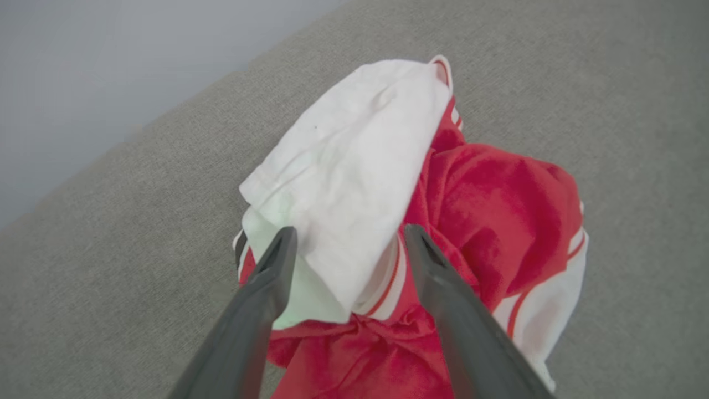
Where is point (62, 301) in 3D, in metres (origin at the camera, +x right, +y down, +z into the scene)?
(-0.195, 0.074, 0.172)

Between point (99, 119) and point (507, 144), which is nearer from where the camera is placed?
point (507, 144)

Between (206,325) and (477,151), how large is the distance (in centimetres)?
19.0

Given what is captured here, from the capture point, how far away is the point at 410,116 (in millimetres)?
131

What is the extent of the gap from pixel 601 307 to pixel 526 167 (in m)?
0.131

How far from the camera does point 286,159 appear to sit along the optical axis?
0.137m

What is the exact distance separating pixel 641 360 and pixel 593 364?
4.1 centimetres

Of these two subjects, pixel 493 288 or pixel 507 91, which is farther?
pixel 507 91

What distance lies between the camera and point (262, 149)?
0.209 meters

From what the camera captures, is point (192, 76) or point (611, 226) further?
point (192, 76)

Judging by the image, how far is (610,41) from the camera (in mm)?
263

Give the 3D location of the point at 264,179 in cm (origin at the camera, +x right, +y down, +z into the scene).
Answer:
(-4.4, -0.6, 13.5)

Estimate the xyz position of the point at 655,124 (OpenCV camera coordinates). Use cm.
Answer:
(27.2, -6.0, 23.0)

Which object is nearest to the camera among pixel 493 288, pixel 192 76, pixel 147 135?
pixel 493 288

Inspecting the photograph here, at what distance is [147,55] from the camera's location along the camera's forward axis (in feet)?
0.932

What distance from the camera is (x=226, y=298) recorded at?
0.171 meters

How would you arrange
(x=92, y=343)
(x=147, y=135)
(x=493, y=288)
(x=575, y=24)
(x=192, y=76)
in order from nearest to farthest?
(x=493, y=288) → (x=92, y=343) → (x=147, y=135) → (x=575, y=24) → (x=192, y=76)

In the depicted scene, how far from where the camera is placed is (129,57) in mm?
275

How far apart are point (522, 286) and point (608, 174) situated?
149 millimetres

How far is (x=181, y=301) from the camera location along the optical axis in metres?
0.171

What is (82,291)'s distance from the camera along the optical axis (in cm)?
17.4

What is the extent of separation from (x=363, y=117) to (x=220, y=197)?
0.125 m

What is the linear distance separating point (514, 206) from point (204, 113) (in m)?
0.237
